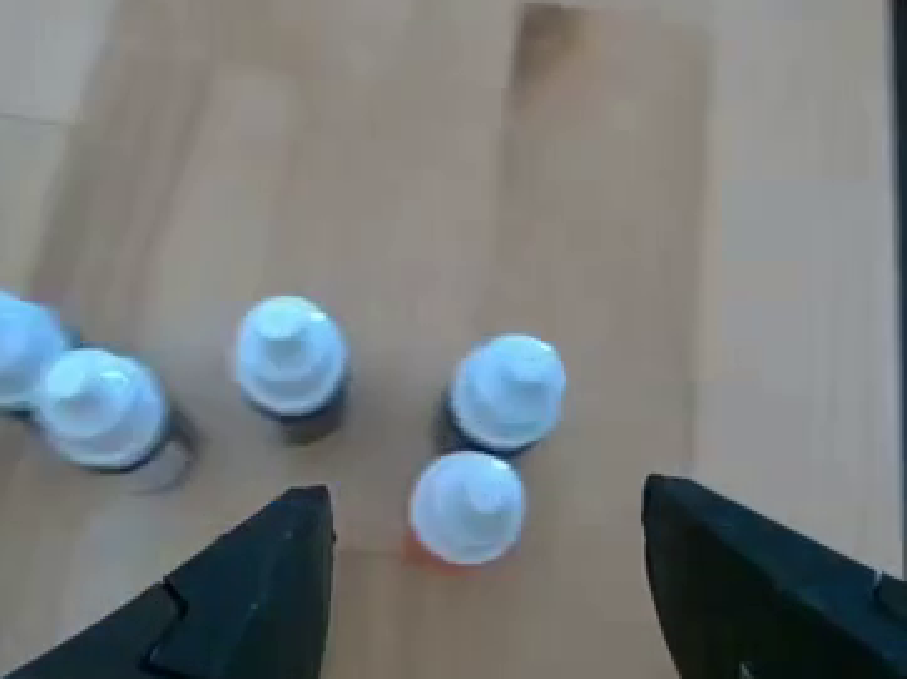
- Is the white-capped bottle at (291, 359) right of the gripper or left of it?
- left
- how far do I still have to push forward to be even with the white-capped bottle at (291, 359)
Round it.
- 2 centimetres
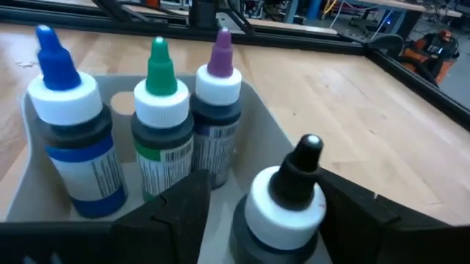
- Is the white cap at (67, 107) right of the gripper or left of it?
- left
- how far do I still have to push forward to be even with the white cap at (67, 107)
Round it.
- 1 centimetre
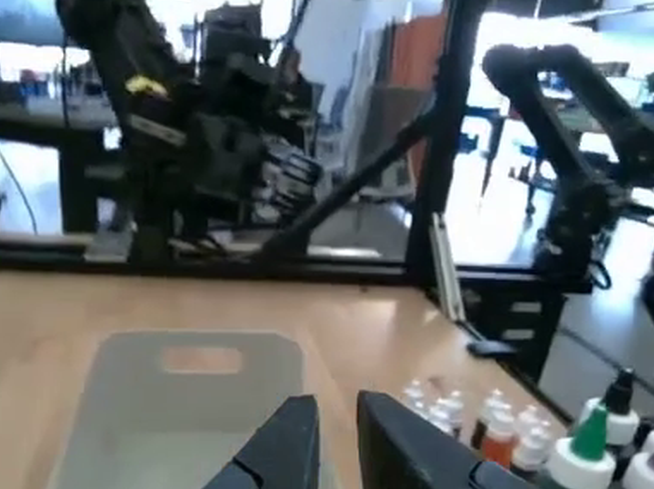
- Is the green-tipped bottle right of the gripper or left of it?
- right
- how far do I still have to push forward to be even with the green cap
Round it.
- 13 centimetres
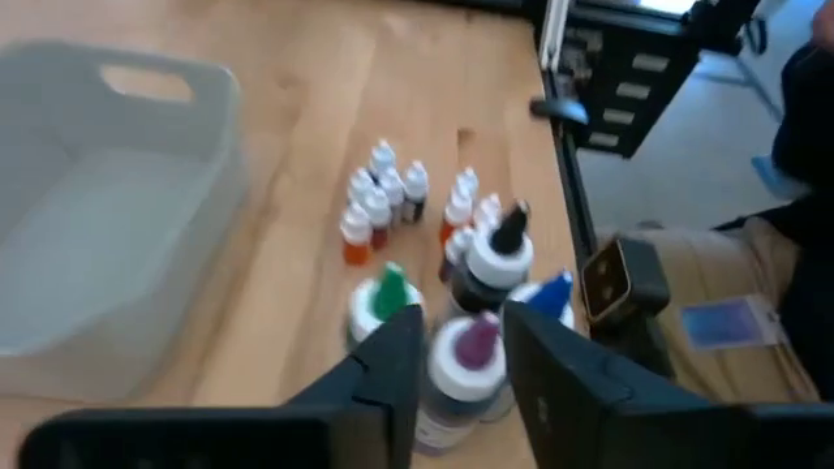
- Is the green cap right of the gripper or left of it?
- left
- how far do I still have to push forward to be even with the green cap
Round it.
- 3 centimetres
